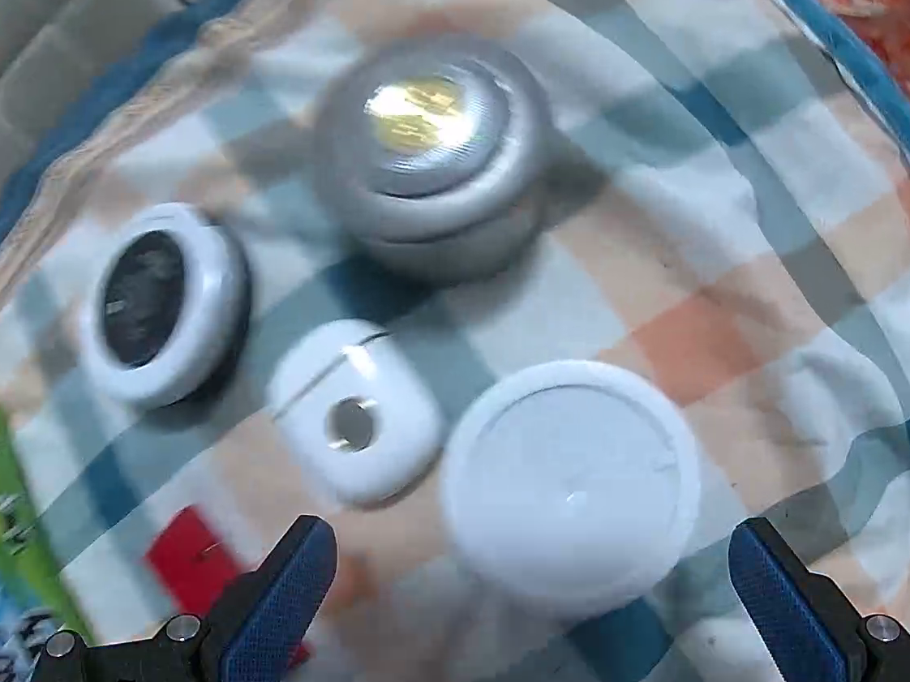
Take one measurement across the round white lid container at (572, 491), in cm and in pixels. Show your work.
Physical size ≈ 6.4 cm
Edge pixels: (503, 589), (643, 379)
Size in pixels = √((643 - 503)² + (589 - 379)²) = 252 px
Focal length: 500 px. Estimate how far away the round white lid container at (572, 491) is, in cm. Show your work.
Depth = focal length × physical size / size in pixels = 500 × 6.4 / 252 = 12.7 cm
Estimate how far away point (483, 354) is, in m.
0.150
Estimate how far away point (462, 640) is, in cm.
14.3
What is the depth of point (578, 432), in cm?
12.3
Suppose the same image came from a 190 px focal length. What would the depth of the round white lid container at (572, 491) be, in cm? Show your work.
Depth = focal length × physical size / size in pixels = 190 × 6.4 / 252 = 4.8 cm
